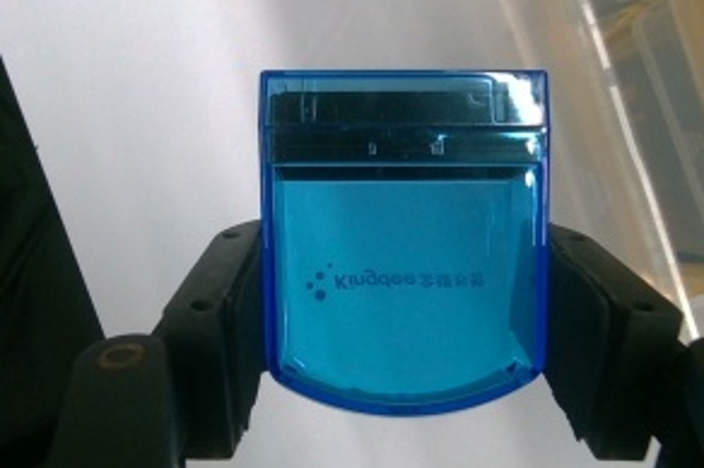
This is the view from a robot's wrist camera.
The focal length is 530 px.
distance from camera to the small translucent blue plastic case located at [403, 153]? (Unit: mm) 87 millimetres
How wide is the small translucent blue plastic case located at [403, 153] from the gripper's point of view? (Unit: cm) 4.8 centimetres
